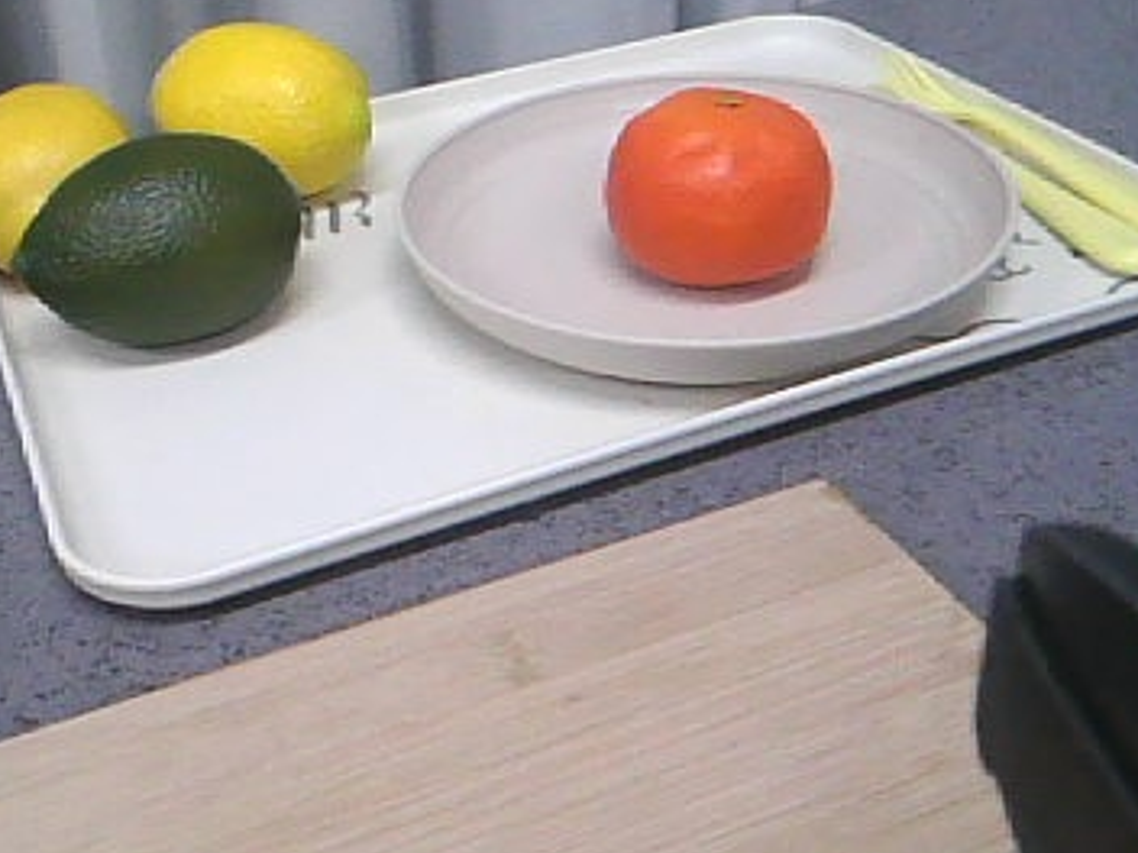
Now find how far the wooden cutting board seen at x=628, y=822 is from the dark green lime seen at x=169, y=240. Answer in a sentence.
The wooden cutting board seen at x=628, y=822 lies at a distance from the dark green lime seen at x=169, y=240 of about 0.227 meters.
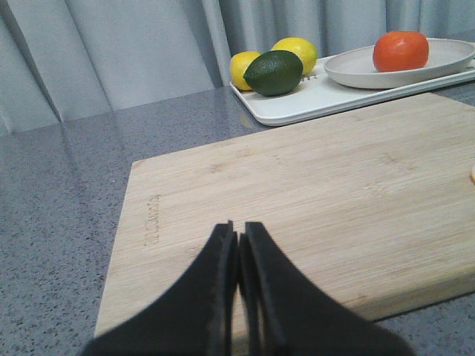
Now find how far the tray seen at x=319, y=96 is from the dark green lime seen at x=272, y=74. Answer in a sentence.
The tray seen at x=319, y=96 lies at a distance from the dark green lime seen at x=272, y=74 of about 0.072 meters.
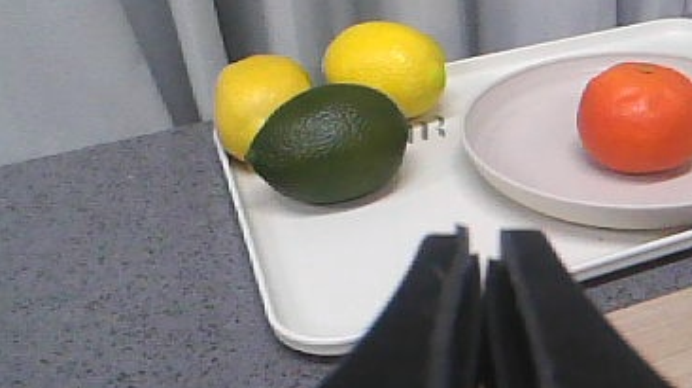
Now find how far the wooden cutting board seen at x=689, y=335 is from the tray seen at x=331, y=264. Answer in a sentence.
The wooden cutting board seen at x=689, y=335 lies at a distance from the tray seen at x=331, y=264 of about 0.182 meters.
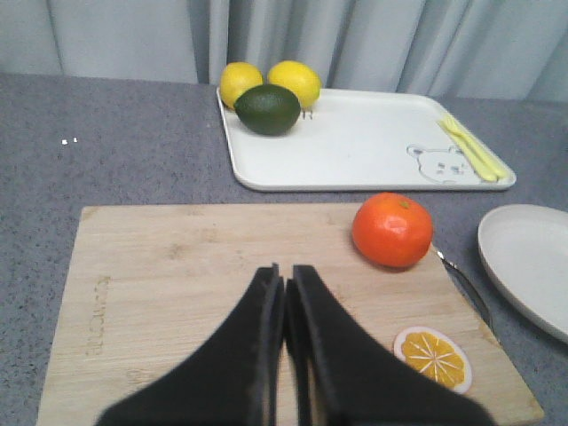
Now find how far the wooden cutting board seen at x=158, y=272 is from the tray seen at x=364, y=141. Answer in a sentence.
The wooden cutting board seen at x=158, y=272 lies at a distance from the tray seen at x=364, y=141 of about 0.361 meters.
